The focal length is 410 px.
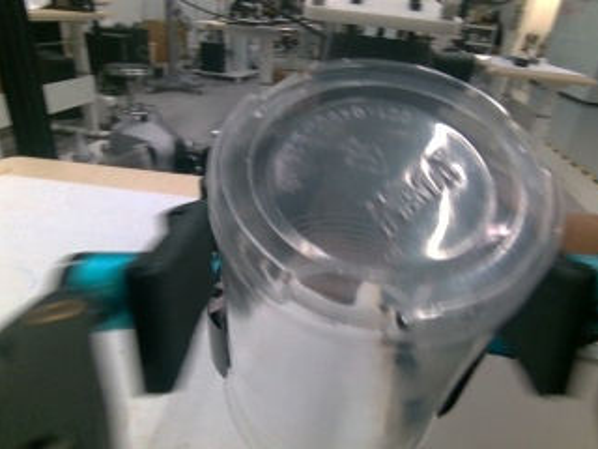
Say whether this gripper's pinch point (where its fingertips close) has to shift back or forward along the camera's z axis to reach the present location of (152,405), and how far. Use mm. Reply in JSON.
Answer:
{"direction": "forward", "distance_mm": 154}

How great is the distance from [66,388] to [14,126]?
4.774ft

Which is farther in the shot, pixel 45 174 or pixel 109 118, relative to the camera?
pixel 109 118

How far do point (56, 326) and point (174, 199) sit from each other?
49.3cm

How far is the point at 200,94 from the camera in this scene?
12.624ft

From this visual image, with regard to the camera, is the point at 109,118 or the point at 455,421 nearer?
the point at 455,421

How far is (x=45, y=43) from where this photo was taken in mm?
2323

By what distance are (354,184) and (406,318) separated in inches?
1.07

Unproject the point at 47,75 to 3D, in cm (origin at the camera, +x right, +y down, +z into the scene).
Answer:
(-136.4, -80.7, 220.6)

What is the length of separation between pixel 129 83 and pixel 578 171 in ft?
10.177

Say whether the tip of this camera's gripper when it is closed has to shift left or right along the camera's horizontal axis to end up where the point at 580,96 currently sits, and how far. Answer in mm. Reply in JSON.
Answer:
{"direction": "right", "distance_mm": 2999}

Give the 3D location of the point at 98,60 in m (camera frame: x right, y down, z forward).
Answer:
(-1.612, -1.314, 3.261)

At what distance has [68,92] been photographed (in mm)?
2281

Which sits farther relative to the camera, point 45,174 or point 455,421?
point 45,174

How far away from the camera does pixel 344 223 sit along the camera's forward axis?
77mm

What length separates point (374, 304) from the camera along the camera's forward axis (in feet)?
0.240

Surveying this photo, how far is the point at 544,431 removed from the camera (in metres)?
0.275

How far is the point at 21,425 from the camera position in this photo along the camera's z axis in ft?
0.156

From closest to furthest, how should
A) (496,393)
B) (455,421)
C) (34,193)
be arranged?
(455,421), (496,393), (34,193)

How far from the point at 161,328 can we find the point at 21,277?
0.377 m

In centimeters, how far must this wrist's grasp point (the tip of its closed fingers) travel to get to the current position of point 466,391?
24.8

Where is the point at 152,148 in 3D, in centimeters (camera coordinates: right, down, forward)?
(-66.7, -34.5, 185.3)

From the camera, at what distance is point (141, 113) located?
2578mm

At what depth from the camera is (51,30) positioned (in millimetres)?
2307

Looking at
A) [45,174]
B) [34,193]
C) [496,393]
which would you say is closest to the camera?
[496,393]

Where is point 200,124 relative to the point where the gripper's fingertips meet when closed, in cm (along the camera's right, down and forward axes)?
(-70.4, -71.5, 276.7)

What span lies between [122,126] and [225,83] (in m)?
2.753
